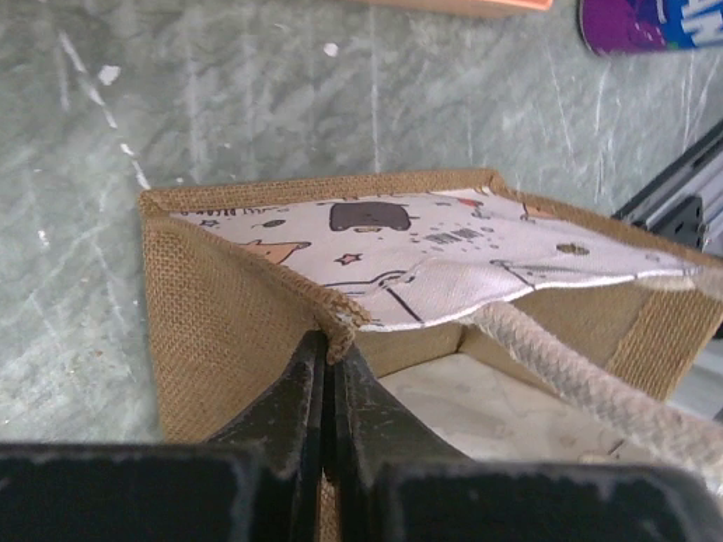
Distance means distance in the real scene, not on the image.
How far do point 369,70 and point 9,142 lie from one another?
179 mm

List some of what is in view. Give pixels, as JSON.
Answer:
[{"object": "canvas bag", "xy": [217, 300]}]

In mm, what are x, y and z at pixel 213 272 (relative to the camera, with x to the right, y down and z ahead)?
(-58, 1, 213)

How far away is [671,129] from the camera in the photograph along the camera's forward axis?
19.75 inches

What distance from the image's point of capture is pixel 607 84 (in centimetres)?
42.8

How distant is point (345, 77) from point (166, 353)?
16.8 centimetres

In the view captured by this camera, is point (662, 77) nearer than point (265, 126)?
No

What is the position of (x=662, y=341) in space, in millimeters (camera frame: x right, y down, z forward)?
(130, 30, 242)

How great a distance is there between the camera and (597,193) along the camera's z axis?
0.46 m

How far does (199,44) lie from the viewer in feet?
0.79

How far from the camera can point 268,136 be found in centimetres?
27.1

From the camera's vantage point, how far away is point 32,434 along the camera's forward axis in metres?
0.24

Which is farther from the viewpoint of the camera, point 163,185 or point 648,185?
point 648,185

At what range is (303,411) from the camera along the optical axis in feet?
0.30

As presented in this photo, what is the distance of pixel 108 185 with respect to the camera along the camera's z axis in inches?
9.19

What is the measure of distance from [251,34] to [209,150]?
0.06 m

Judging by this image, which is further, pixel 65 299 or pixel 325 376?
pixel 65 299

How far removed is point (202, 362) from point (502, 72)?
0.859 ft
